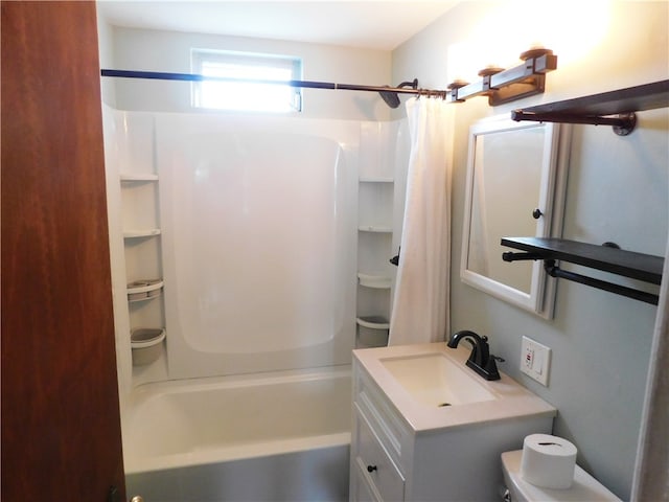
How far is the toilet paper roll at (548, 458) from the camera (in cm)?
108.0
